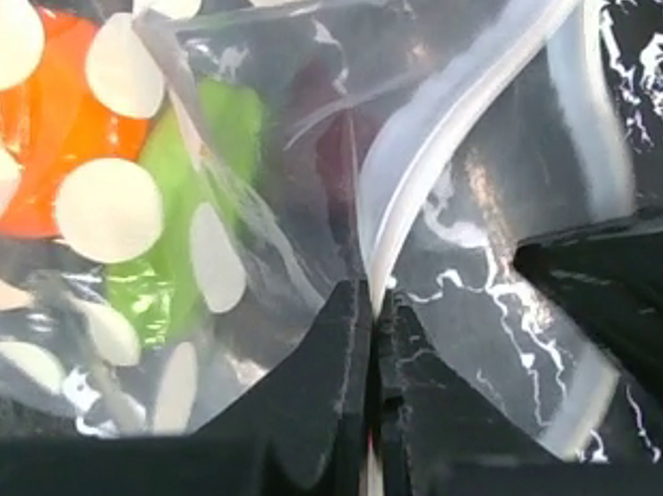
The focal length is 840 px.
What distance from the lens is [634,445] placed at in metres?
0.43

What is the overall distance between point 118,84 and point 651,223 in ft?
0.53

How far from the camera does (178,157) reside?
25.0cm

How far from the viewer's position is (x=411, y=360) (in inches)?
4.02

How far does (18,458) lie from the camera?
36 mm

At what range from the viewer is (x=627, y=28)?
0.40 m

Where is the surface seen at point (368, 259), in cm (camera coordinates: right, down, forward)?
(0.6, 0.2, 13.6)

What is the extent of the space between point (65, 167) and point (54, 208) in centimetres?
1.3

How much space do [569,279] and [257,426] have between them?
7.90 inches

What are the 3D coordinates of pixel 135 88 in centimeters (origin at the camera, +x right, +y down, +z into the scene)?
(-5.7, -4.7, 24.6)

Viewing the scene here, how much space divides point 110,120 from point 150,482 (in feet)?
0.73

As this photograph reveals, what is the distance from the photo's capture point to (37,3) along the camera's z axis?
240mm

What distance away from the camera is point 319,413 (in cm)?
8.7

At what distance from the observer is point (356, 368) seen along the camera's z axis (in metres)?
0.10

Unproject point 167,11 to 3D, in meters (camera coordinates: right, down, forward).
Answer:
(-0.048, -0.070, 0.248)

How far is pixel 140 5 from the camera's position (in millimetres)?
245

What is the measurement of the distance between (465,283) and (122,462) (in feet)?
1.18
